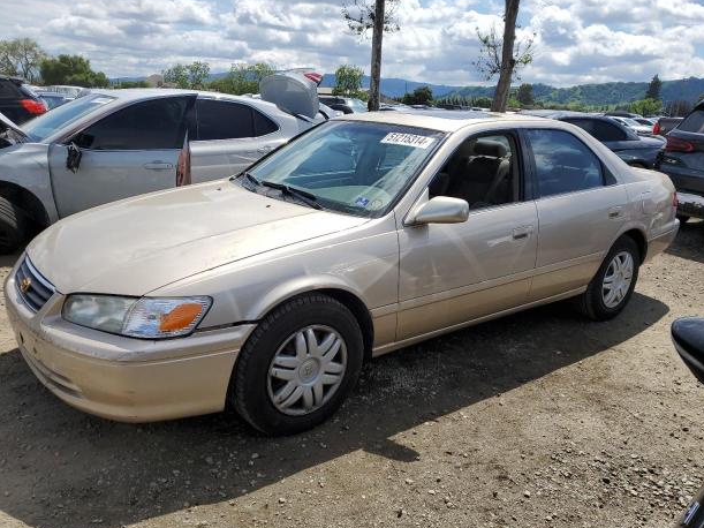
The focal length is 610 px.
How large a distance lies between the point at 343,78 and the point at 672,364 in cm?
5583

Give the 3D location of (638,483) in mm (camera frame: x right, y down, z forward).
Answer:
(1362, 1042, 2880)

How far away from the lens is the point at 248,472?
276cm

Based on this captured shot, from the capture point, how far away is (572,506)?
8.83ft

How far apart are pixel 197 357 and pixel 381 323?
41.3 inches

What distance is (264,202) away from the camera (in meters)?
3.45

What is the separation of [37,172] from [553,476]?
494 cm

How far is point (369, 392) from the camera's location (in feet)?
11.5

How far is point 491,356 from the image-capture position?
408cm

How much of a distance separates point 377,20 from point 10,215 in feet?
33.5

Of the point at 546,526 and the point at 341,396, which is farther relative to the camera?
the point at 341,396

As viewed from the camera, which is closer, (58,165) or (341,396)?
(341,396)

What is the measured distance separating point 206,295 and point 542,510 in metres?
1.74

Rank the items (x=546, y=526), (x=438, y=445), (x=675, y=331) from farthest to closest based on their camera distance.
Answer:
(x=438, y=445) > (x=546, y=526) > (x=675, y=331)

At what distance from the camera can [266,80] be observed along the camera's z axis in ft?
23.3

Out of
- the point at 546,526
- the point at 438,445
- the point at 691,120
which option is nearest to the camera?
the point at 546,526

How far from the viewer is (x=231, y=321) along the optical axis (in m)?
2.64

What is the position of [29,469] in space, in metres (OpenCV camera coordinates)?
(-1.44, 0.91, 2.69)

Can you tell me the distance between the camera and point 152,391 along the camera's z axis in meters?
2.55

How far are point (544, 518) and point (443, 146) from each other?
79.3 inches

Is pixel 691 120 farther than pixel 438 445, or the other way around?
pixel 691 120

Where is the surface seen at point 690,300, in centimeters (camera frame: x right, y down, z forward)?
(310, 33, 556)

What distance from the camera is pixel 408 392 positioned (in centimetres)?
354
